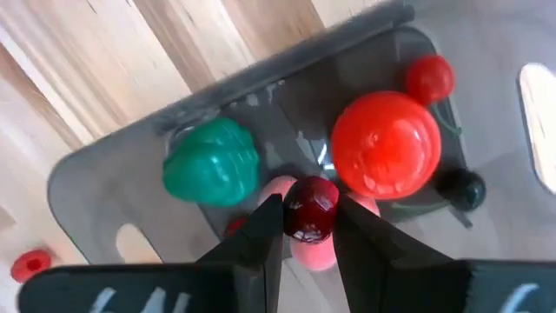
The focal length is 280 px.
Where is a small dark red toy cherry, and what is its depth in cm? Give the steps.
Location: (314, 194)
Edge pixels: (305, 241), (314, 177)
Span in pixels = √((314 - 305)² + (241 - 177)²) = 65 px
Real span ≈ 2.1 cm
Depth = focal length · real span / span in pixels = 280 · 2.1 / 65 = 9.0 cm
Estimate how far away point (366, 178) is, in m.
0.137
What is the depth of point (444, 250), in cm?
20.0
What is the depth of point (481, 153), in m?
0.174
